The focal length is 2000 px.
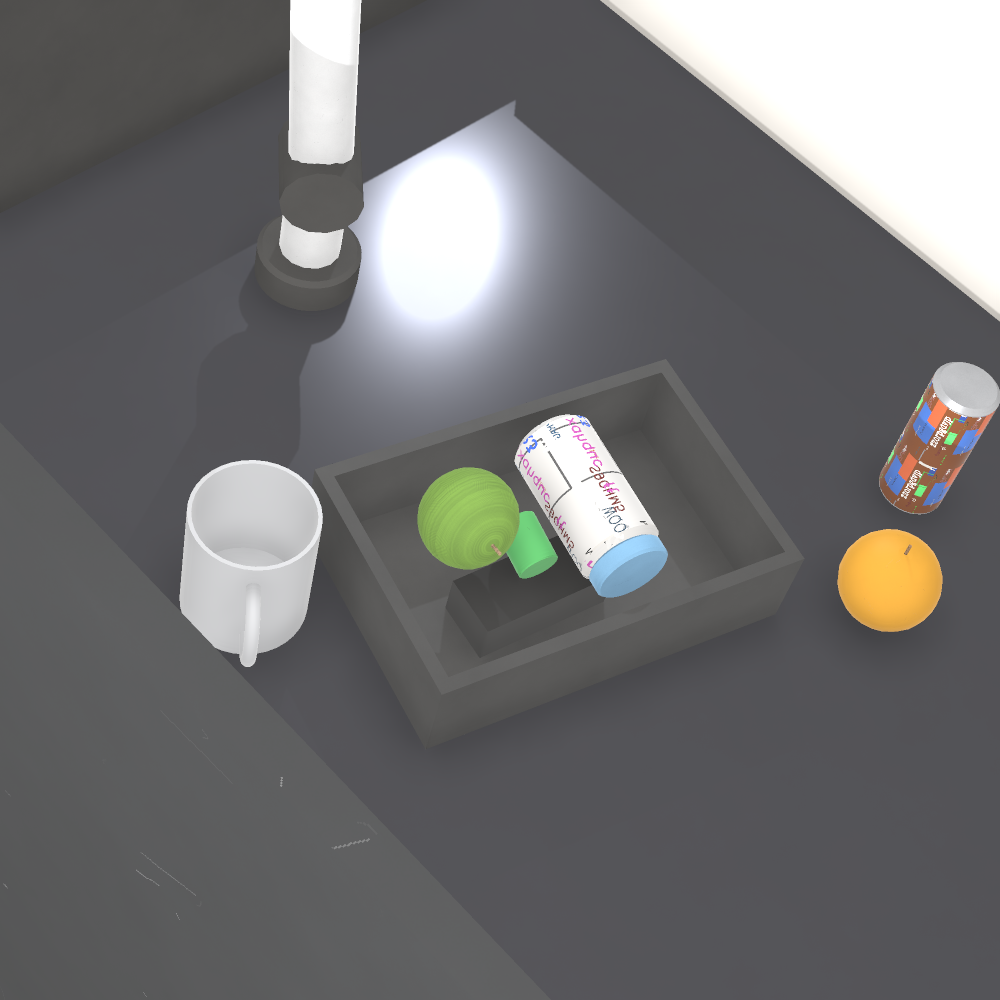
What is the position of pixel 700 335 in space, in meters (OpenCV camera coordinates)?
(0.167, -0.137, 1.668)

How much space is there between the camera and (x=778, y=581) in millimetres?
1463

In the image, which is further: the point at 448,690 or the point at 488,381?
the point at 488,381

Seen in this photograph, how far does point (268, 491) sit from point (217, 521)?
0.047 m

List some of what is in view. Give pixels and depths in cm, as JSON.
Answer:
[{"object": "cylinder", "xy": [531, 547], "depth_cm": 142.1}, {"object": "jar", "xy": [590, 505], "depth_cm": 141.7}]

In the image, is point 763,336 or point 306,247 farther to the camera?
point 763,336

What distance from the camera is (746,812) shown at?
4.614 feet

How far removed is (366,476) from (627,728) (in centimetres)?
26.1

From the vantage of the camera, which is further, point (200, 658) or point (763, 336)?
point (763, 336)

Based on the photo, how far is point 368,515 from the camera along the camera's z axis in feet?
4.888

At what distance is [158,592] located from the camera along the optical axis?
743 millimetres

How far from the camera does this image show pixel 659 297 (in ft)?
5.529

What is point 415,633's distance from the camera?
1356 millimetres

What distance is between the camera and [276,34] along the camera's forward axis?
1721 mm

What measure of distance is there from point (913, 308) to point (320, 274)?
0.521 m

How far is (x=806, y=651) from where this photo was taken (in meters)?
1.497

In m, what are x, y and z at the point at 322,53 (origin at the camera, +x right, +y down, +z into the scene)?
(-0.125, -0.315, 1.409)

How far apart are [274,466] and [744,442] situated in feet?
1.379
